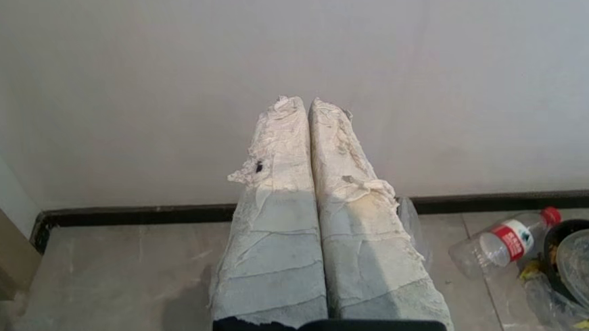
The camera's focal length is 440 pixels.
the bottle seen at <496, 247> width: 6 cm.
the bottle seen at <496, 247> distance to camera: 76 cm.
